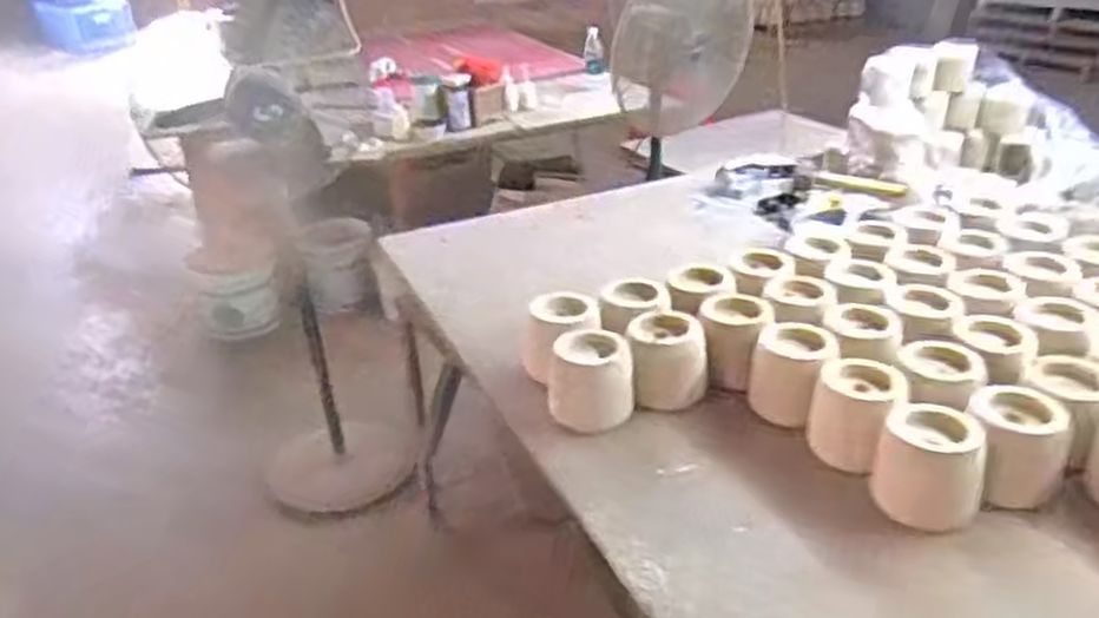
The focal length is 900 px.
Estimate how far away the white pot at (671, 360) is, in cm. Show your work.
Edge pixels: (666, 310), (666, 411)
Actual size: about 16.7 cm
Size in pixels = 411 - 310 = 101 px
Distance = focal length * actual size / size in pixels = 900 * 16.7 / 101 = 148.8 cm
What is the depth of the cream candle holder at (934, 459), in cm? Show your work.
Edge pixels: (927, 404), (928, 532)
Actual size: about 17.4 cm
Size in pixels = sqrt((928 - 927)^2 + (532 - 404)^2) = 128 px
Distance = focal length * actual size / size in pixels = 900 * 17.4 / 128 = 122.3 cm
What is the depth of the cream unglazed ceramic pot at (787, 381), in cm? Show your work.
Edge pixels: (810, 324), (763, 419)
Actual size: about 16.7 cm
Size in pixels = sqrt((810 - 763)^2 + (419 - 324)^2) = 106 px
Distance = focal length * actual size / size in pixels = 900 * 16.7 / 106 = 141.8 cm
